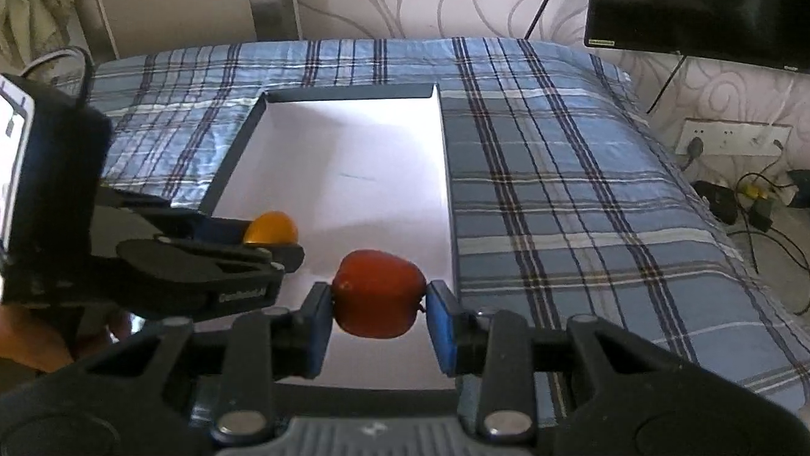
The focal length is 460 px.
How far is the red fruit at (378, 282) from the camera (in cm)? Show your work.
Physical size ≈ 2.8 cm
Endpoints: (366, 338), (386, 252)
Apparent size = sqrt((386 - 366)^2 + (338 - 252)^2) = 88 px
Distance = focal length * physical size / apparent size = 460 * 2.8 / 88 = 14.6 cm
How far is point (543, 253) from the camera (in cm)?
30.2
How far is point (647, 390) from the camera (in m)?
0.056
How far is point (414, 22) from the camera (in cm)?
70.9
